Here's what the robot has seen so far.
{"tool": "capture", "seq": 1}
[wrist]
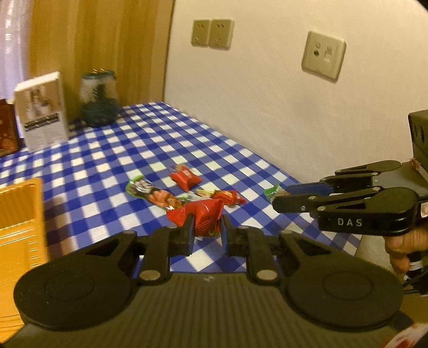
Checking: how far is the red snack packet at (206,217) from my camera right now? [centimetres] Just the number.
15.1
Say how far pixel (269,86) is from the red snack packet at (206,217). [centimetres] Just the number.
39.6
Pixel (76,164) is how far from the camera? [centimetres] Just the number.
39.0
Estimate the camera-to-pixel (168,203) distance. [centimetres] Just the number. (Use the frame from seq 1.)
32.2
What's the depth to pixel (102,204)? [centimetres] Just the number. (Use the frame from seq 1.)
31.3
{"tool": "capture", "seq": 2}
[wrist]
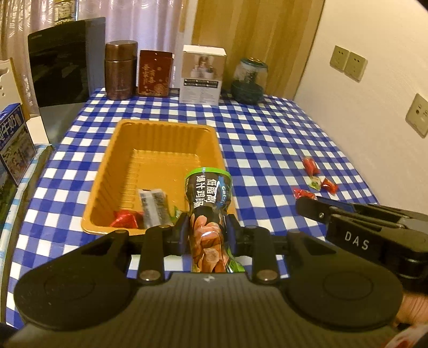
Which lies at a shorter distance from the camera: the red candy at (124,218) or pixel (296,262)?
pixel (296,262)
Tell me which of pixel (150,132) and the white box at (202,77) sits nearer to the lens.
pixel (150,132)
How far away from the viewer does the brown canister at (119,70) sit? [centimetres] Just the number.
53.9
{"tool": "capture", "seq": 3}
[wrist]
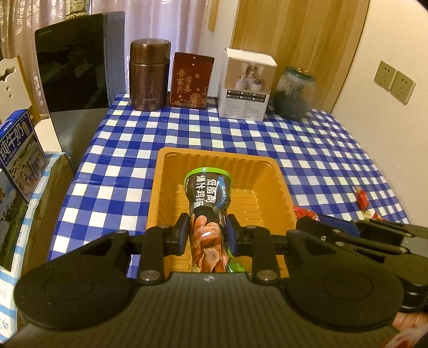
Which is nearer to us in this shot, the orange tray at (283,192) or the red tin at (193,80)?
orange tray
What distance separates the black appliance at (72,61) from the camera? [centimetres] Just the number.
52.9
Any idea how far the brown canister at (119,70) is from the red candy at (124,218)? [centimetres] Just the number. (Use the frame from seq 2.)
50.6
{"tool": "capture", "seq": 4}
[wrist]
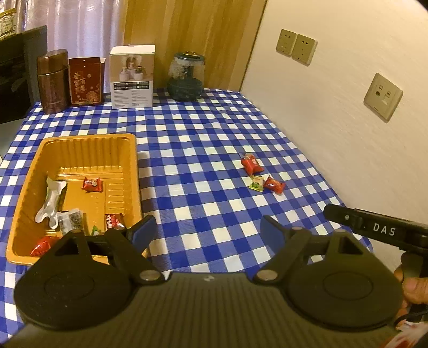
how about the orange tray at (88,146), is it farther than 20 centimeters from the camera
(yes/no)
yes
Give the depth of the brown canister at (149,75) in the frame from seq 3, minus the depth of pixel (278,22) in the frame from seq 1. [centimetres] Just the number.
12.7
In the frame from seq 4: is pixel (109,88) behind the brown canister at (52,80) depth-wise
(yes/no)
yes
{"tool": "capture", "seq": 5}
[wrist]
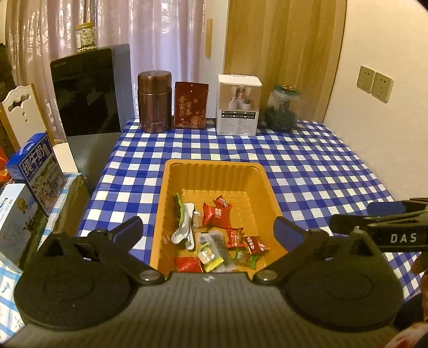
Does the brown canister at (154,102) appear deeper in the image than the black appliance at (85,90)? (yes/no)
no
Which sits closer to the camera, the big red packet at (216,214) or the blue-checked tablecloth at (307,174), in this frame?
big red packet
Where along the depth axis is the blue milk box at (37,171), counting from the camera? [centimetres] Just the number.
57.7
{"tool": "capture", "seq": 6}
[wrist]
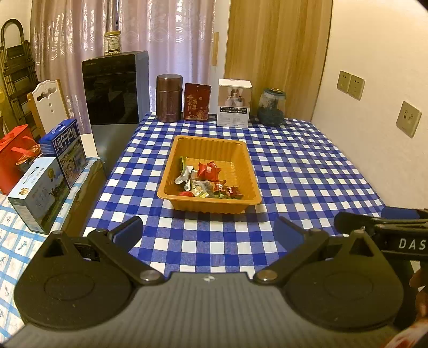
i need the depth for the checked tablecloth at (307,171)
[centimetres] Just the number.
61.3
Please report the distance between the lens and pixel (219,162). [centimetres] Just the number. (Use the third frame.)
35.3
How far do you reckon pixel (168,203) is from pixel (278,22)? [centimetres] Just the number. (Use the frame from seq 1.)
45.2
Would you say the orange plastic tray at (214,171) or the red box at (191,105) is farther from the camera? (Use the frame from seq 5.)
red box
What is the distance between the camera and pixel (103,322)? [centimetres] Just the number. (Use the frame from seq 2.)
3.6
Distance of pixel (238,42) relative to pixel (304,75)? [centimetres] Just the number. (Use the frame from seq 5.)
30.9
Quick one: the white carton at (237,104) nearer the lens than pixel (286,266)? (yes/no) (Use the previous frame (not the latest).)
no
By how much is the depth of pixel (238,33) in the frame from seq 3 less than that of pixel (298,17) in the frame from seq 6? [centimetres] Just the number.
15.2
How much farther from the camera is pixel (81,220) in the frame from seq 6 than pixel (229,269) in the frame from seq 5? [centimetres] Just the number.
55.1
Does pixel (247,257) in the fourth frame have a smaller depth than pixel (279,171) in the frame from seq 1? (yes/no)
yes
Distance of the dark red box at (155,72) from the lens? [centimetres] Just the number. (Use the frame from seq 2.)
58.7
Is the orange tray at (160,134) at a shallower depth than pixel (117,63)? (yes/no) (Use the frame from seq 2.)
yes
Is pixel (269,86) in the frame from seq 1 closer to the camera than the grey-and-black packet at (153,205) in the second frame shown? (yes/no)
no
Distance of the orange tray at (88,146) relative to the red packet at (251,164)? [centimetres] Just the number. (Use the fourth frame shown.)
36.0
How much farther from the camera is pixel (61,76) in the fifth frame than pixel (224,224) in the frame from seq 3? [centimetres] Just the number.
47.3
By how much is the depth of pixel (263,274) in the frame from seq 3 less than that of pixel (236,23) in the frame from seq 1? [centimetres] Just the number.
36.5
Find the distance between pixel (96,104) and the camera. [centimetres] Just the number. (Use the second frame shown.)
56.4
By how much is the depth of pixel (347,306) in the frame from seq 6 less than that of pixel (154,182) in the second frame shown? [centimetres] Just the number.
34.7
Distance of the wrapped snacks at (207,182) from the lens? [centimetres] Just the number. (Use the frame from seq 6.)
51.3
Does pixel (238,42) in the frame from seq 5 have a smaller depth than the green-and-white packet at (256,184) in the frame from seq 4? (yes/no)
no
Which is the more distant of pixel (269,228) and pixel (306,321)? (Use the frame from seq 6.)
pixel (269,228)
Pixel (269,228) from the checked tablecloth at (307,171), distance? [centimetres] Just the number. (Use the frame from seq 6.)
30.0
